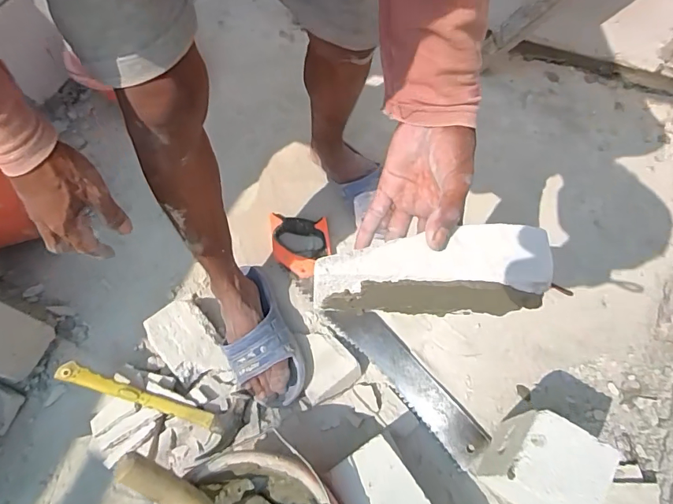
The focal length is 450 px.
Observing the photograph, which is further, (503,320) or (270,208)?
(270,208)

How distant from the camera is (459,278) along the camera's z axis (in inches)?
14.26

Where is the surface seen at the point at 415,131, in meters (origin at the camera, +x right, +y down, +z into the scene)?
(0.070, -0.107, 0.396)

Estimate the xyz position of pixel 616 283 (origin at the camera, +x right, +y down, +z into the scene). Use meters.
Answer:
(0.500, 0.056, 0.801)

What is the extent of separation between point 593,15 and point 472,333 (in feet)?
2.307

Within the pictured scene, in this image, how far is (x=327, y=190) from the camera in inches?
35.68

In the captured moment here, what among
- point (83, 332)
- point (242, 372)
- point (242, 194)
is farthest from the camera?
point (242, 194)

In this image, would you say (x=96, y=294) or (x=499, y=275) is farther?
(x=96, y=294)

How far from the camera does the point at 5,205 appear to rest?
778mm

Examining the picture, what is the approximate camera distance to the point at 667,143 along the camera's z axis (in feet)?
2.996

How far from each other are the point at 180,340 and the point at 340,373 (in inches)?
10.81

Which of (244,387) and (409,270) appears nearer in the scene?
(409,270)

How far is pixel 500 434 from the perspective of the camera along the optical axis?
714 mm

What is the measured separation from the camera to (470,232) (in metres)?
0.376

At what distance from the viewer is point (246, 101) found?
1057 mm

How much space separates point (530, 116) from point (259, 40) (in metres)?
0.679

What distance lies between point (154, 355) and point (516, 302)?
24.56 inches

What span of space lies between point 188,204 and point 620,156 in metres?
0.846

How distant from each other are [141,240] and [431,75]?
69.3 cm

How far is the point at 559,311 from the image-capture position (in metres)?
0.788

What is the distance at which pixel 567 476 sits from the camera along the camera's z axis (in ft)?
1.661

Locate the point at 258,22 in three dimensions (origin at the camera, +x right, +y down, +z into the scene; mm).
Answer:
(-201, -589, 1150)

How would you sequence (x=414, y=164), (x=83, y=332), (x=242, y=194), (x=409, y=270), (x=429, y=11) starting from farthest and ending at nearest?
(x=242, y=194) > (x=83, y=332) > (x=414, y=164) > (x=409, y=270) > (x=429, y=11)
